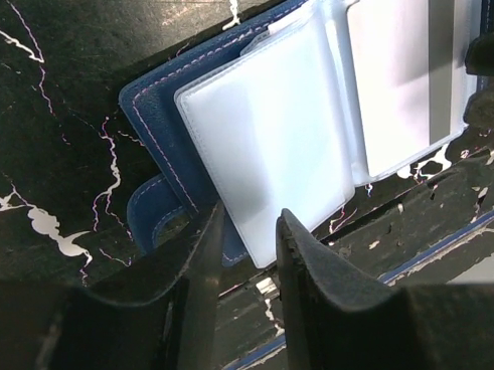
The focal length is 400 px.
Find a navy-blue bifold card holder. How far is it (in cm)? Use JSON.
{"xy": [331, 90], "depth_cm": 15.4}
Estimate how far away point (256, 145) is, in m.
0.143
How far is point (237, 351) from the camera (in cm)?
24.8
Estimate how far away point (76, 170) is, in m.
0.139
